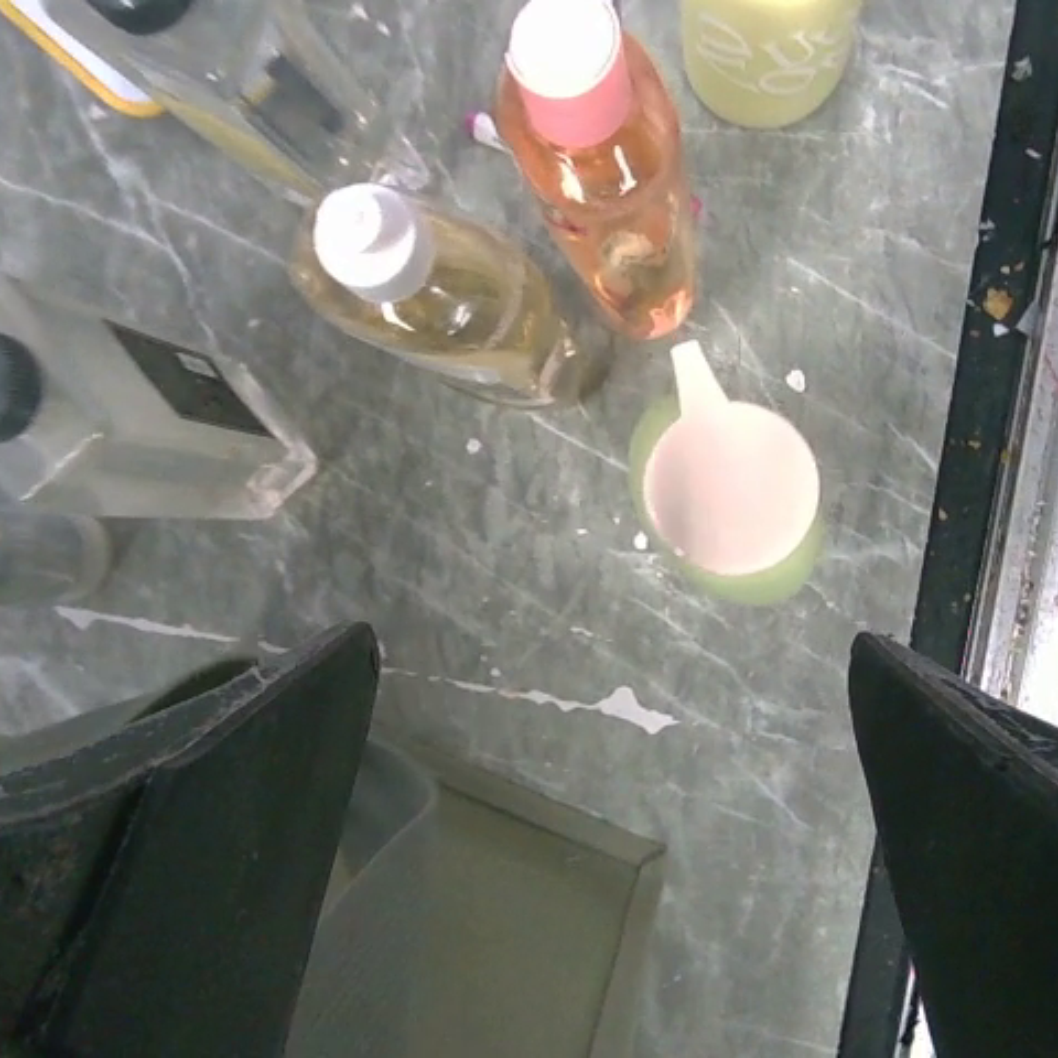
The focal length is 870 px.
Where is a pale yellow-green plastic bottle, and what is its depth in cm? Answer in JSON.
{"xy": [763, 60], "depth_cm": 34.6}
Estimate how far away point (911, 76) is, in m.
0.406
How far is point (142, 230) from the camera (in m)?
0.443
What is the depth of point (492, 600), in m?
0.427
